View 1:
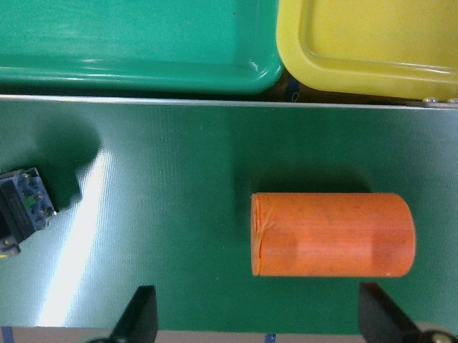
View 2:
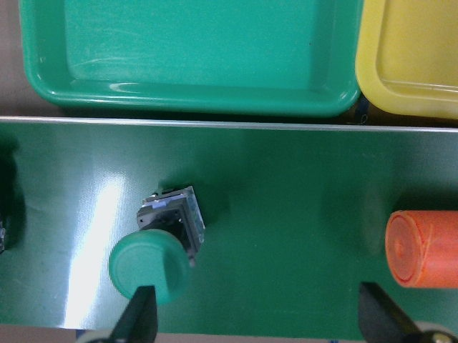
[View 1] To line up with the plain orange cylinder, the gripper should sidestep right.
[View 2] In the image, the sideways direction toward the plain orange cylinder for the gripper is right.
